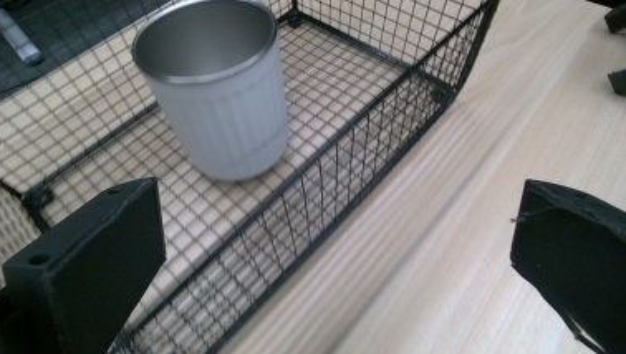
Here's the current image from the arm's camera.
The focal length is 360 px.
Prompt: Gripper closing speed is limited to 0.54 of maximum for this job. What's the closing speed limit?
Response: 0.54 of maximum.

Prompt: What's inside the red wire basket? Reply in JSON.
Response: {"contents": "a grey cup-like container", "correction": "the wire basket is black, not red"}

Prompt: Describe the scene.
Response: A black wire mesh basket sits on a pale wood-grain surface, with a grey, ribbed cup-like container standing inside it. Dark gripper fingers show at the left and right edges of the view. Part of a dark area is visible in the top left corner.

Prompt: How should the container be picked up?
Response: Grip it gently by its sides or rim and lift it straight up, clear of the basket's wire walls.

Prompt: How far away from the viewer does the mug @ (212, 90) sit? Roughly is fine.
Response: Around 19cm

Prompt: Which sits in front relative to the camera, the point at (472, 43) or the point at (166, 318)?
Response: The point at (166, 318)

